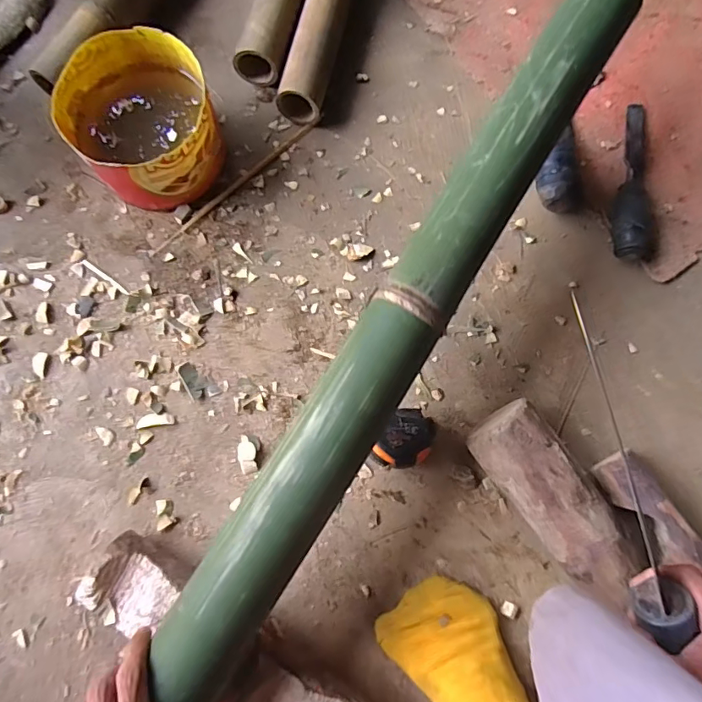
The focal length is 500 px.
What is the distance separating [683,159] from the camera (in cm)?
57.0

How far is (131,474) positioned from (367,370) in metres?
0.283

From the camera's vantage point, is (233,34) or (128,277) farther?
(233,34)

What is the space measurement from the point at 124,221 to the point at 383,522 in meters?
0.428

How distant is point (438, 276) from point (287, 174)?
0.261 metres

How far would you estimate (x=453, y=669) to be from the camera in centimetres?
42.7

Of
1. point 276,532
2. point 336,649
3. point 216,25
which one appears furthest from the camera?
point 216,25

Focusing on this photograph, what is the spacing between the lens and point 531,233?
0.564m

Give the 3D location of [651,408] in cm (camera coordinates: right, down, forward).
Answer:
(31.6, 6.0, 52.6)

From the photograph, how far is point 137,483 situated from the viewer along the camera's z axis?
0.502m

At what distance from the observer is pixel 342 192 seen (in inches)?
22.50

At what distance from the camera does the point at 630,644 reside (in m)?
0.255

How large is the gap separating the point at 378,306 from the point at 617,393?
29.6 centimetres

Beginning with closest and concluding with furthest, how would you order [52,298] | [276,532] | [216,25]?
1. [276,532]
2. [52,298]
3. [216,25]

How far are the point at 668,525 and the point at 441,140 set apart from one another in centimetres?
46.2

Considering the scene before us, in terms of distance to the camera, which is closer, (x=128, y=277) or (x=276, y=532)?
(x=276, y=532)

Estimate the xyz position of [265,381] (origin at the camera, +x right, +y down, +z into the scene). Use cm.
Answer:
(-8.9, 3.2, 52.6)

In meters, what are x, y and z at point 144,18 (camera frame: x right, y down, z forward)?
(-0.238, -0.383, 0.576)

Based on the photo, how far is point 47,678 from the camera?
469mm

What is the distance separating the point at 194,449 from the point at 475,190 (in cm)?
36.6

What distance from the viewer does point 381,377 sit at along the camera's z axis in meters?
0.392

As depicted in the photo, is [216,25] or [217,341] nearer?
[217,341]

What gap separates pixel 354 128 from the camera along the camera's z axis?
586mm
